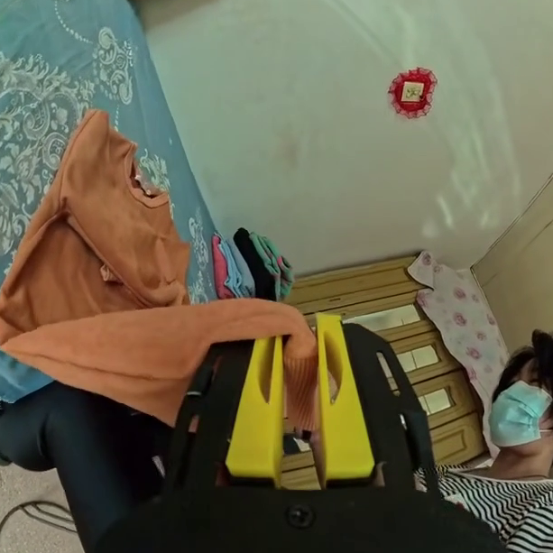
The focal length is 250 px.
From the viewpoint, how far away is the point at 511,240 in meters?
2.314

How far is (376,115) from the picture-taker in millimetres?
1217

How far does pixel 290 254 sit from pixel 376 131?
4.018 ft

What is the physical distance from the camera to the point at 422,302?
7.058ft

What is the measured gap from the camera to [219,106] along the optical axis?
1.077 meters

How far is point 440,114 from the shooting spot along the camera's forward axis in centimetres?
118.1

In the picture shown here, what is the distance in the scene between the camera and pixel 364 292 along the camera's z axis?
229.6cm

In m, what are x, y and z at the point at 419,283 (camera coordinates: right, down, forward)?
(1.412, 0.031, 2.276)

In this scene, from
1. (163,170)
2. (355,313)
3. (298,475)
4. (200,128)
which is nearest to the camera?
(163,170)

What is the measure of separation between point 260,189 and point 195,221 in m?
0.515

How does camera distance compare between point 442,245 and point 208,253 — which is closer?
point 208,253

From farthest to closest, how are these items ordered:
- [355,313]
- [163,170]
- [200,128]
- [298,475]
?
[355,313]
[298,475]
[200,128]
[163,170]

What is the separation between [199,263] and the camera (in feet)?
3.981

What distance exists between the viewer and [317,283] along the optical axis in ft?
7.964

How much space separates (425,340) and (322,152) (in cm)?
182.2

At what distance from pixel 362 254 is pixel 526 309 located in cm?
224.3

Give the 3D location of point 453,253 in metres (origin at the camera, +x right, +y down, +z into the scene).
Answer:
(2.158, -0.372, 2.665)

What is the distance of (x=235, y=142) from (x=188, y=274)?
76.0cm

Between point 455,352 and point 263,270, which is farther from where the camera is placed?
point 455,352

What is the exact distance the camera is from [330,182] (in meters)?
1.608

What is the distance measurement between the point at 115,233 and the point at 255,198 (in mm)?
1266

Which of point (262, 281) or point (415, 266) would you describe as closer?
point (262, 281)

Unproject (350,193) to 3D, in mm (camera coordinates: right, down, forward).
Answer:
(507, -598, 1711)
